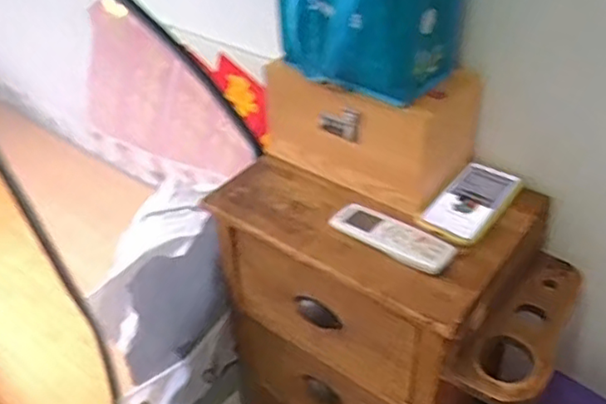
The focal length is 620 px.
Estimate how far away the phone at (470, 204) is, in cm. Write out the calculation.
Opposite edges: (501, 170), (443, 236)
Physical span across the view ≈ 11.7 cm
Apparent span = √((501 − 443)² + (236 − 170)²) = 88 px
Distance = focal length × physical span ÷ apparent span = 620 × 11.7 ÷ 88 = 82.4 cm
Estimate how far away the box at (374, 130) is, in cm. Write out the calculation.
Opposite edges: (268, 136), (476, 136)
Physical span across the view ≈ 29.7 cm
Apparent span = 476 − 268 = 208 px
Distance = focal length × physical span ÷ apparent span = 620 × 29.7 ÷ 208 = 88.5 cm
